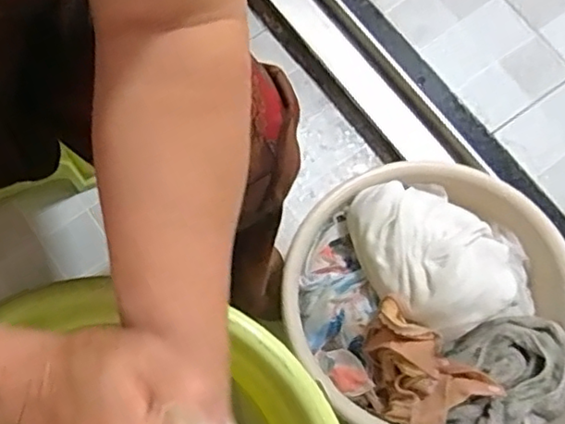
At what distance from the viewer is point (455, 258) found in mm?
641

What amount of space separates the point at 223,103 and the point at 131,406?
0.533ft

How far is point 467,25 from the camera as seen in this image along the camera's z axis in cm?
92.7

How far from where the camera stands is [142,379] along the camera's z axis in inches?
9.37

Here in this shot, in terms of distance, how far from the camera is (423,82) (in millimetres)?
891

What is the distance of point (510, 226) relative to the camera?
754 mm

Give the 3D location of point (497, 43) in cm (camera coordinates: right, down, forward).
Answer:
(28.6, -22.6, 92.2)

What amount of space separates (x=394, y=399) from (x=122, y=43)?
49.4cm

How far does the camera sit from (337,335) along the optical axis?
2.229ft

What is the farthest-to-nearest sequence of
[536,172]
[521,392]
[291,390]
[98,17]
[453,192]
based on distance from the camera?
[536,172] → [453,192] → [521,392] → [291,390] → [98,17]

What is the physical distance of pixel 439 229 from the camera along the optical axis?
663mm

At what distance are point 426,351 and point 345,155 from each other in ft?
1.110

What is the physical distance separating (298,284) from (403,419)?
0.597 ft

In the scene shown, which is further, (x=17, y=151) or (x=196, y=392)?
(x=17, y=151)

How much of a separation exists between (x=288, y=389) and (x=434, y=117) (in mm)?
522

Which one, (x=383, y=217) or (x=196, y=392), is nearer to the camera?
(x=196, y=392)

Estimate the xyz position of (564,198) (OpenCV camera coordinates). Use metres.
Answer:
(0.354, -0.010, 0.853)

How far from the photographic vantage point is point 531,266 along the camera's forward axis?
74.5 centimetres

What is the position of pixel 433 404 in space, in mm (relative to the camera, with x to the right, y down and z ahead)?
(152, 201, 628)

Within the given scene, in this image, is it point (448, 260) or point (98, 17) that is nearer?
point (98, 17)

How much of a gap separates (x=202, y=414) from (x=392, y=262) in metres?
0.445

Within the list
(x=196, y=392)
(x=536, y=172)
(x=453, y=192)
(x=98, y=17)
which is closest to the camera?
(x=196, y=392)

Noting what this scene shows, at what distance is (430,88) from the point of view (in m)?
0.884
